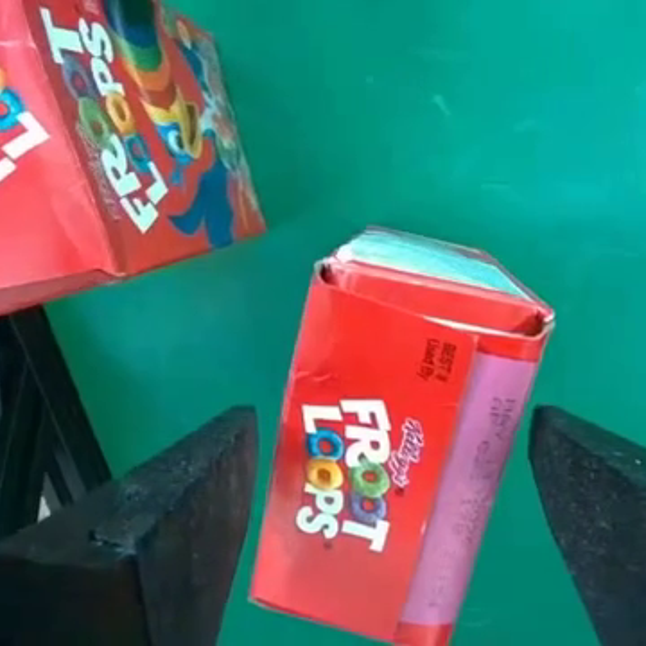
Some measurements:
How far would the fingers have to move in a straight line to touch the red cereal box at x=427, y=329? 2.3 centimetres.
